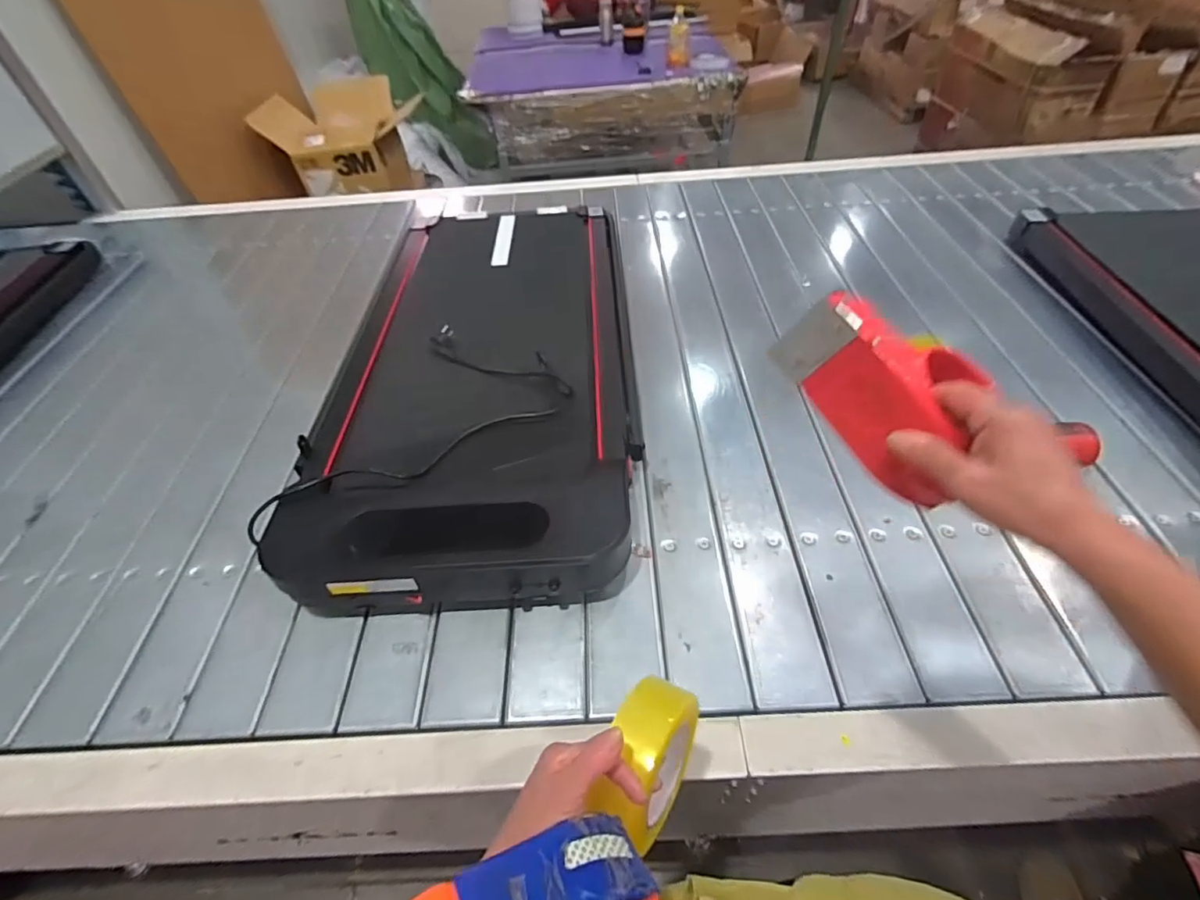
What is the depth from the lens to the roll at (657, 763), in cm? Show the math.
Edges: (688, 691), (634, 849)
Actual size across the line of sight ≈ 13.3 cm
Size in the image = sqrt((688 - 634)^2 + (849 - 691)^2) = 167 px
Focal length ≈ 540 px
Distance from the camera = focal length * actual size / size in the image = 540 * 13.3 / 167 = 43.0 cm
